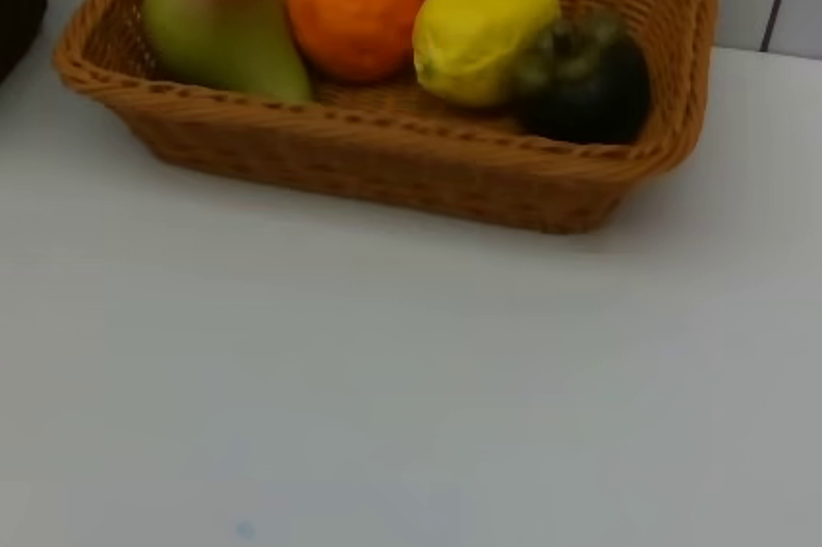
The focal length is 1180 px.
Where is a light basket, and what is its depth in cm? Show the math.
Pixel: (391, 172)
Edge pixels: (72, 20), (706, 96)
Size in the image = √((706 − 72)² + (96 − 20)²) = 639 px
Physical size ≈ 29.6 cm
Depth = focal length × physical size ÷ size in the image = 1180 × 29.6 ÷ 639 = 54.7 cm
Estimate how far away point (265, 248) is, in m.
0.545
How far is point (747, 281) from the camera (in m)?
0.539
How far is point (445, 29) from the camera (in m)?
0.566
